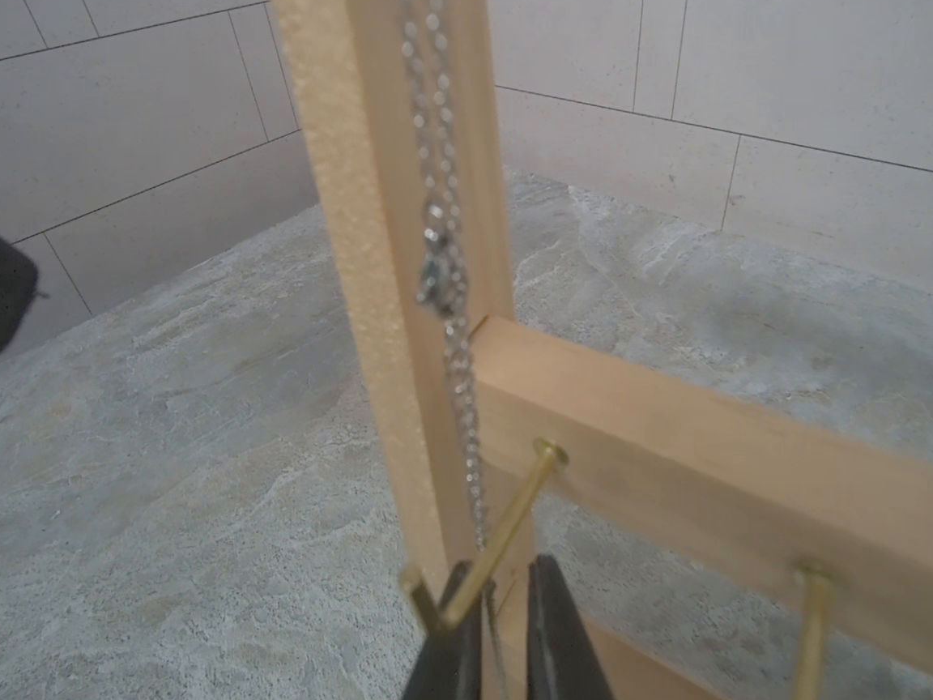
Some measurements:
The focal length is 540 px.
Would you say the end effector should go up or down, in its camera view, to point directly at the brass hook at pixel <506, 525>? Up
